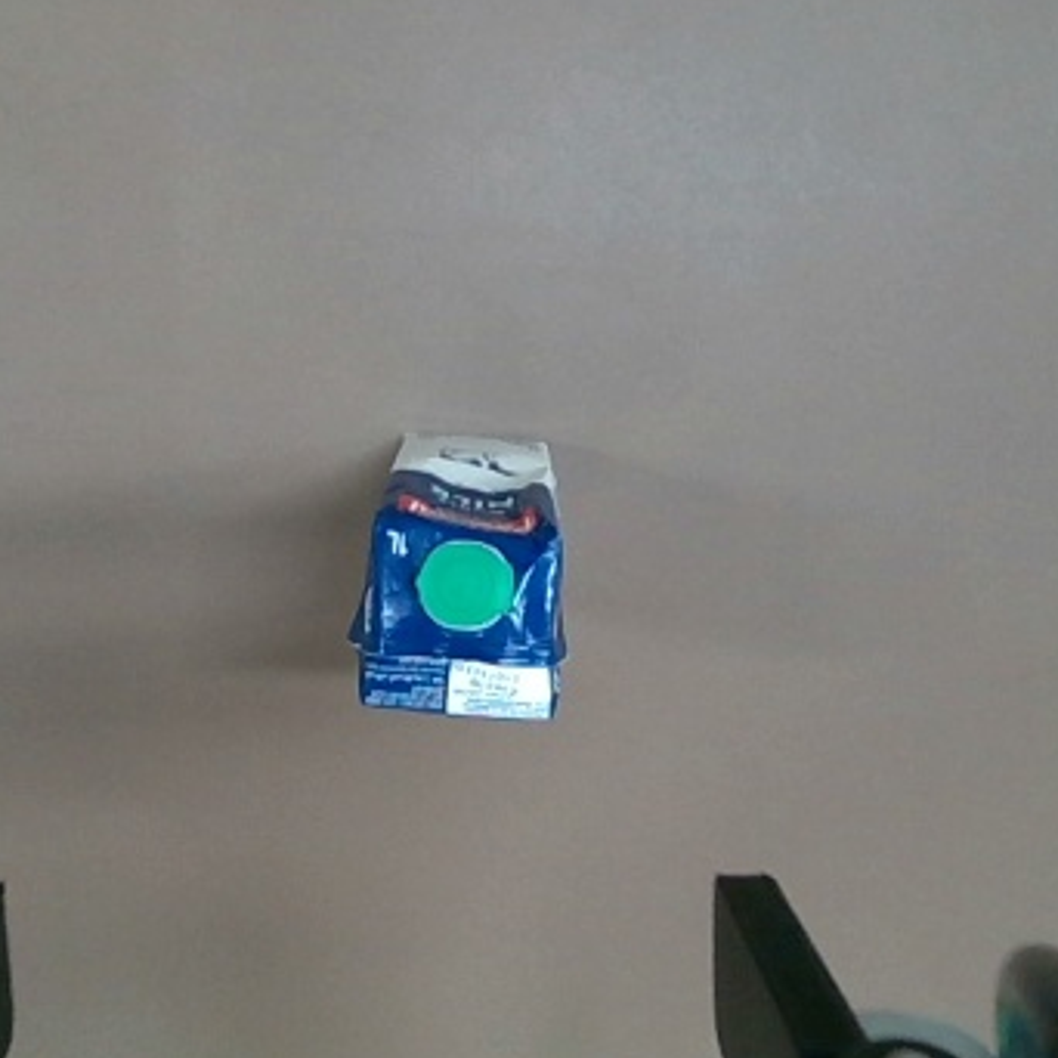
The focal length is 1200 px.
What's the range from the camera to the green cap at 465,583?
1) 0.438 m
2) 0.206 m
1
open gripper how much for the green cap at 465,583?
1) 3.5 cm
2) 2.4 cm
1
